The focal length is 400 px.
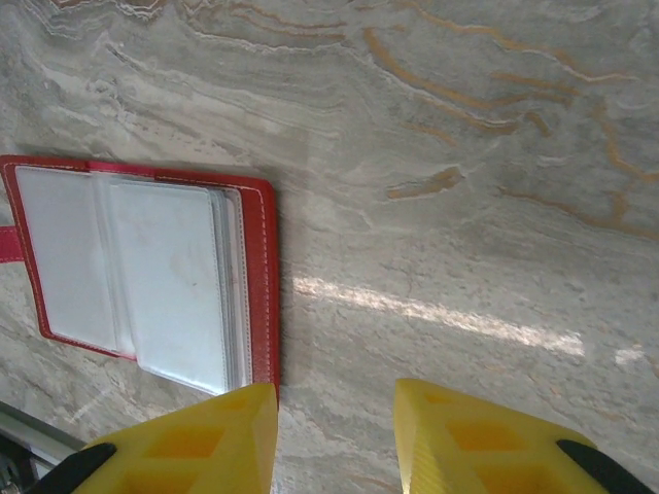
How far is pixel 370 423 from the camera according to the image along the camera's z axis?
16.5cm

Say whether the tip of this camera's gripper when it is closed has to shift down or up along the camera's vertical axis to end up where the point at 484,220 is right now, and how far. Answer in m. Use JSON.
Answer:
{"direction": "up", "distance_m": 0.044}

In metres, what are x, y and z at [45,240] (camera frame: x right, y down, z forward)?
(-0.146, -0.004, 0.204)

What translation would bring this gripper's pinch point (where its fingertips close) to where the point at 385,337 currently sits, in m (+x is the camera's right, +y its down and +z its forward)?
(0.019, -0.002, 0.056)

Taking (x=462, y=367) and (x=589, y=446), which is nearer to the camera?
(x=589, y=446)

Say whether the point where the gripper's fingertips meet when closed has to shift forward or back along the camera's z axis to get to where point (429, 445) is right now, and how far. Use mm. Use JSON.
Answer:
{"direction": "back", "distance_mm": 31}

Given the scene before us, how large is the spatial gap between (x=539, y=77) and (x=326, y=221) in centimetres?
7.8

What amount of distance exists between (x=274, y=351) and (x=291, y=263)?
0.04 m

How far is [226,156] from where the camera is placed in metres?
0.15

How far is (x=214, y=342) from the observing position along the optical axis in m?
0.17

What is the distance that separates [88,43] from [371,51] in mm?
124

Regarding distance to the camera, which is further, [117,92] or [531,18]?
[117,92]

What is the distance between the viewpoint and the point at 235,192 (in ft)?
0.49

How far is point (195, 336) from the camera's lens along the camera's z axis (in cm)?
17.4

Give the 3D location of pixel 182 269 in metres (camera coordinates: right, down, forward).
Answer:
(-0.061, 0.009, 0.166)

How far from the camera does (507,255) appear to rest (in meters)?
0.12

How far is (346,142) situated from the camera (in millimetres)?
133

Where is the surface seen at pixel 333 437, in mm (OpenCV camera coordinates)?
(1, 84, 176)

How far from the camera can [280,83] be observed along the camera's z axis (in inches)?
5.37

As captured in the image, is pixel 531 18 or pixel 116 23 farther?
pixel 116 23

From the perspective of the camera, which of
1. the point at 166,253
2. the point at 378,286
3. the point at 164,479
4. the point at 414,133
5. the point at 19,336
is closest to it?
the point at 164,479

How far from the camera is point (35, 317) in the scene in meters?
0.25

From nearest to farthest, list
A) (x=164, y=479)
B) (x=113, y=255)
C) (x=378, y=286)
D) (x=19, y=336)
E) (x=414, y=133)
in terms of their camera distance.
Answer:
(x=164, y=479)
(x=414, y=133)
(x=378, y=286)
(x=113, y=255)
(x=19, y=336)

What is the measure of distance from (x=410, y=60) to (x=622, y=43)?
0.05m

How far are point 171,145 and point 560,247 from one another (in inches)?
5.77

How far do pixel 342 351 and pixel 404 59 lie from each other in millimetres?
107

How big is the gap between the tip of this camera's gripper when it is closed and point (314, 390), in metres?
0.08
